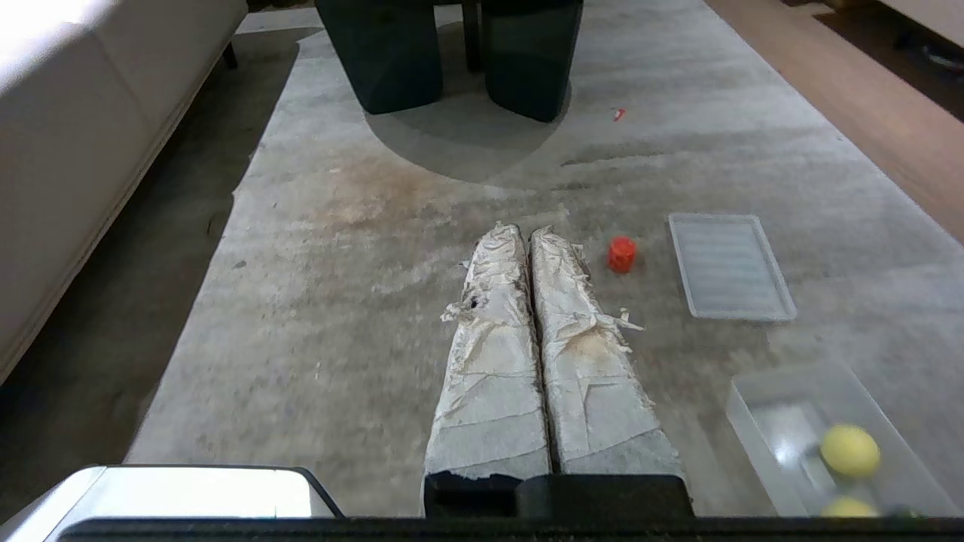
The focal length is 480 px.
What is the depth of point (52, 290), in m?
0.789
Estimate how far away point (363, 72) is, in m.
1.279
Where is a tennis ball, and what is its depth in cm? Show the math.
Position in the image: (848, 449)
Edge pixels: (843, 474), (859, 427)
Size in pixels = sqrt((859 - 843)**2 + (474 - 427)**2) = 50 px
Actual size ~ 6.8 cm
Distance = focal length * actual size / size in pixels = 480 * 6.8 / 50 = 65.3 cm
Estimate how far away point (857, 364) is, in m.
0.785
